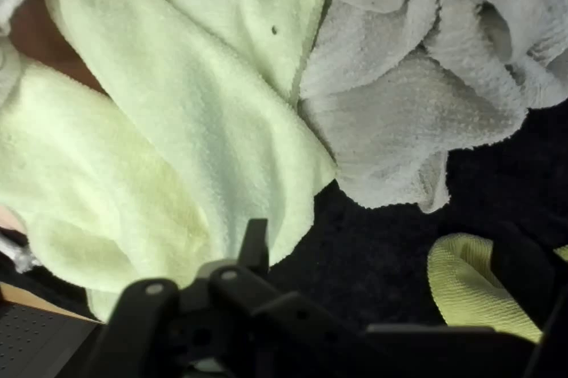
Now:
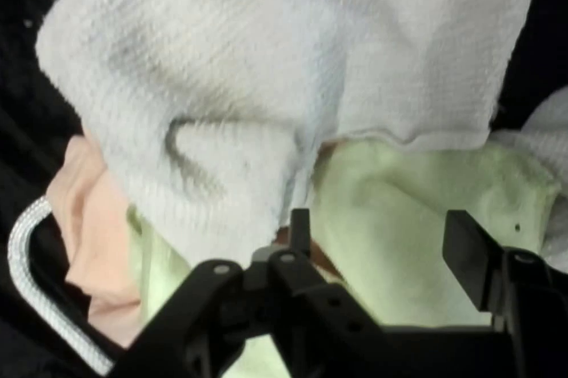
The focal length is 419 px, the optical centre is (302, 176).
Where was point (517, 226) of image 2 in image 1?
[273, 29]
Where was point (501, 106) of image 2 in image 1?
out of view
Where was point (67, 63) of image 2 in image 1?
out of view
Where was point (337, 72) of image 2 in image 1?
out of view
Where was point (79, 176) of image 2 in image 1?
out of view
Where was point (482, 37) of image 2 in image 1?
out of view
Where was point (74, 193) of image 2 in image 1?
out of view
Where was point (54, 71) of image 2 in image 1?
out of view
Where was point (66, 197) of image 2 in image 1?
out of view
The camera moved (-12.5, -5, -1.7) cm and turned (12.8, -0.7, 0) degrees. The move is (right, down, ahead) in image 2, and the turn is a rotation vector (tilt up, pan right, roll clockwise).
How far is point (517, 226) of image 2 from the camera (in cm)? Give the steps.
Same point in image 1: (273, 29)
Lens distortion: small
Corrected for the turn = (273, 29) rotated by (-12.8, 0.7, 0) degrees = (279, 128)
Disparity in x = 279 − 517 = -238 px
Pixels from centre = 279 − 302 = -23 px
Depth = (focal length × move right − pixels from centre × move ahead) / disparity = (419 × (-12.5) − (-23) × (-1.7)) / (-238) = (-5237.5 − 39.1) / (-238) = -5276.6 / (-238) = 22.2 cm
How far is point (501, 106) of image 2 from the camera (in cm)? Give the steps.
Same point in image 1: out of view, so can't triangulate
Depth by eye ≈ 25.0 cm
